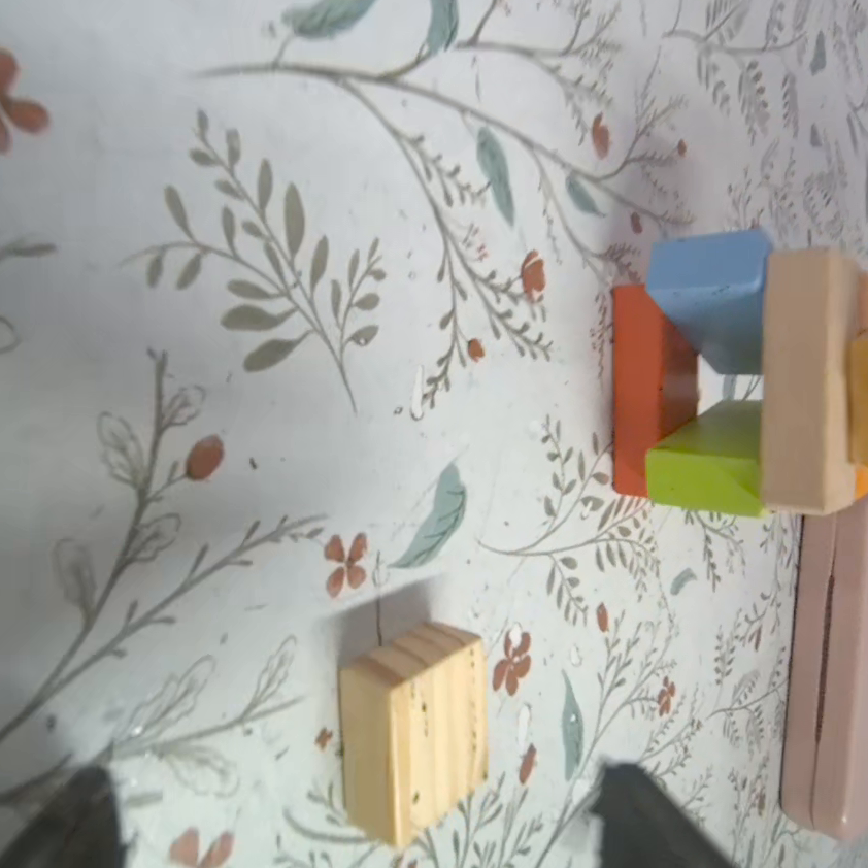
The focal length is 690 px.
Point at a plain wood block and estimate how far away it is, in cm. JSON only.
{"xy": [410, 728], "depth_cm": 13.3}
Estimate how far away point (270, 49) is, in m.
0.12
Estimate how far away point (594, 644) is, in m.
0.21
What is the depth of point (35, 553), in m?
0.10
